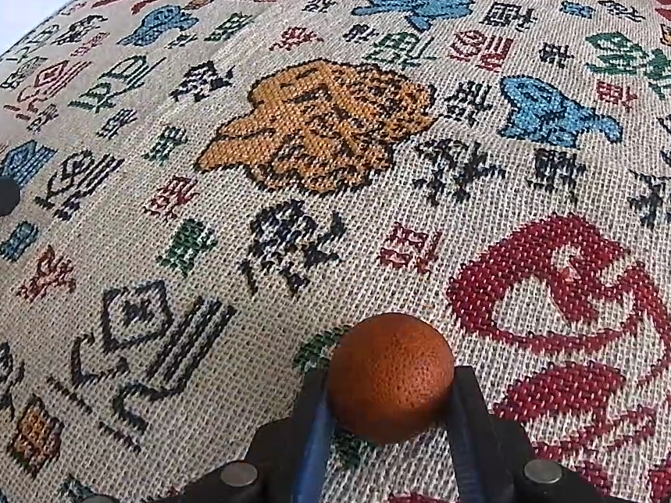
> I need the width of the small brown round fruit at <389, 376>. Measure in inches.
roughly 1.1 in
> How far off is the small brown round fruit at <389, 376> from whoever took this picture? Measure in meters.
roughly 0.100 m
